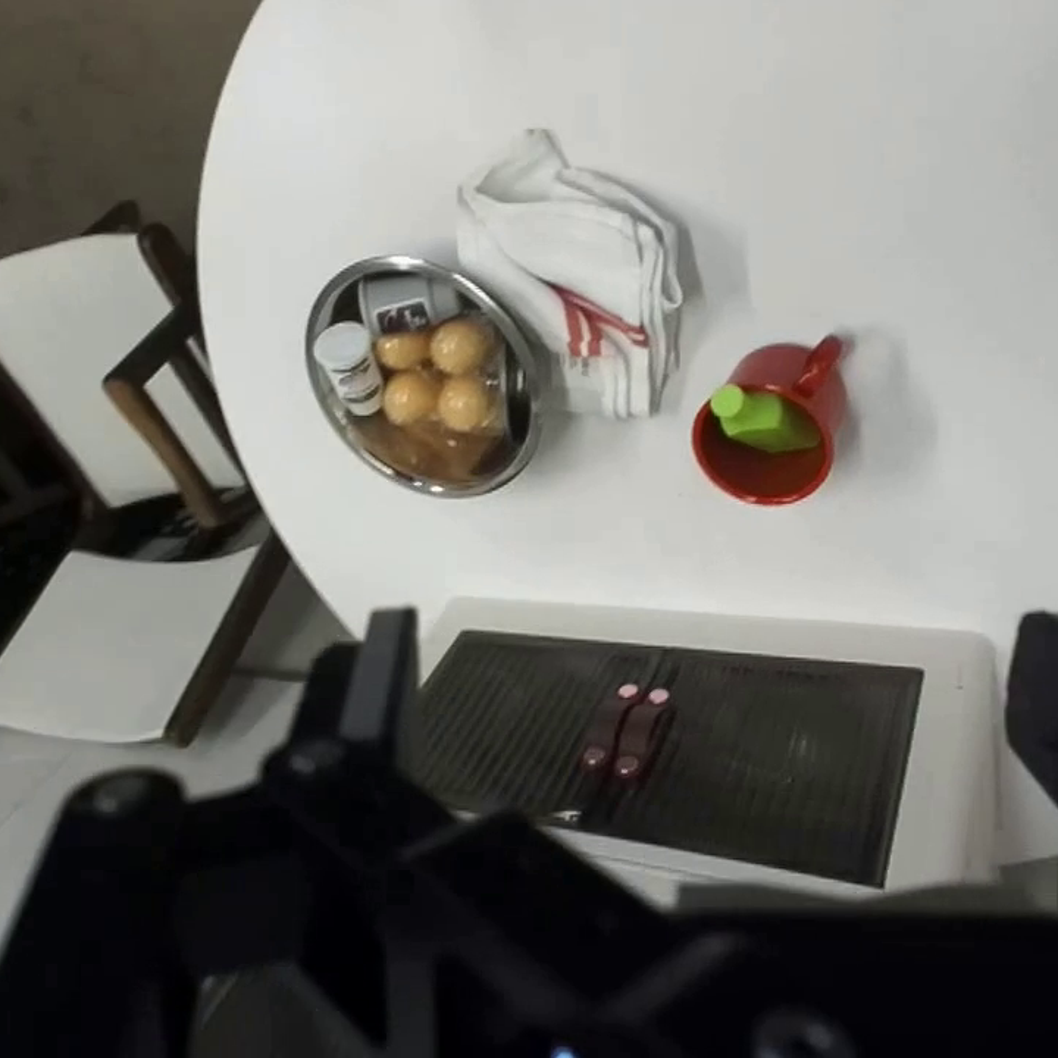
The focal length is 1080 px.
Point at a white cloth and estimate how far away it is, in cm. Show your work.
Pixel: (594, 249)
Edge pixels: (501, 158), (669, 375)
Span in pixels = √((669 - 501)² + (375 - 158)²) = 274 px
Real span ≈ 19.4 cm
Depth = focal length × real span / span in pixels = 1080 × 19.4 / 274 = 76.5 cm
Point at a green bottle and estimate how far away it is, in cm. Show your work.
Pixel: (770, 419)
Edge pixels: (708, 402), (818, 439)
Span in pixels = √((818 - 708)² + (439 - 402)²) = 116 px
Real span ≈ 8.1 cm
Depth = focal length × real span / span in pixels = 1080 × 8.1 / 116 = 75.4 cm
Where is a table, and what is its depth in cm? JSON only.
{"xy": [1035, 296], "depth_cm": 67.9}
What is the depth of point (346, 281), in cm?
78.7
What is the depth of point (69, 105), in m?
1.886
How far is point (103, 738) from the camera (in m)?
1.479
